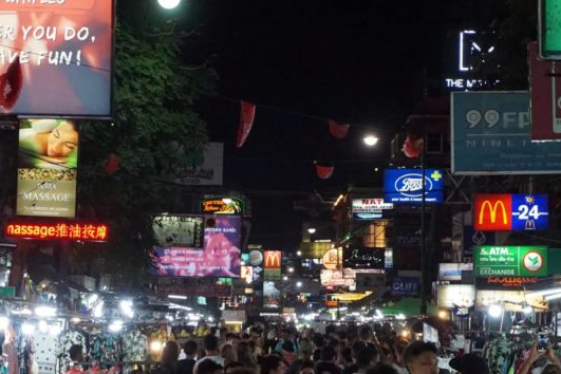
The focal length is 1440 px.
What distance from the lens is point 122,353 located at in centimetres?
3078

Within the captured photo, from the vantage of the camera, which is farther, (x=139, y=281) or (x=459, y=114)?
(x=139, y=281)

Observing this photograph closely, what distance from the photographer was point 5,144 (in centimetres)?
3144

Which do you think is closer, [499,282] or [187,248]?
[499,282]

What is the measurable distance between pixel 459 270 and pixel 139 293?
1407 cm

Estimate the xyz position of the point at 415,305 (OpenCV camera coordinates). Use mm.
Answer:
(6204, 5453, 66073)

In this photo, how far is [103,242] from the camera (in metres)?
33.0

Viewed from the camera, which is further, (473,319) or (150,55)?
(473,319)

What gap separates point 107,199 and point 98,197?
238 millimetres

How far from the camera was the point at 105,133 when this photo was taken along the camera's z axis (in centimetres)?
3169

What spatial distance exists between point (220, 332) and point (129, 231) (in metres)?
5.14

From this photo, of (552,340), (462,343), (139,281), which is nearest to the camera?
(552,340)

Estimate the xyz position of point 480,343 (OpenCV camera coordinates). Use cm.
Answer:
(429, 337, 3093)

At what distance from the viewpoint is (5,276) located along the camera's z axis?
1341 inches

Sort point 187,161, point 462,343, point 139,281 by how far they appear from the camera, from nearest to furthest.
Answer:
point 462,343 → point 187,161 → point 139,281

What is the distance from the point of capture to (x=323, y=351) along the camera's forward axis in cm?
2383

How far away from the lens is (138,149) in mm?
32401

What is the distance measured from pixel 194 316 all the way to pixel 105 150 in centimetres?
2510

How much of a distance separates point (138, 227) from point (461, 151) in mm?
15494

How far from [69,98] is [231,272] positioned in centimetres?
3746

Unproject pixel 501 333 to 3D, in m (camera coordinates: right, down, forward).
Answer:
(3.62, 2.40, 23.66)

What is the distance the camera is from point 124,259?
3709cm

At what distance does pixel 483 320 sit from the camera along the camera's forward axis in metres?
37.1
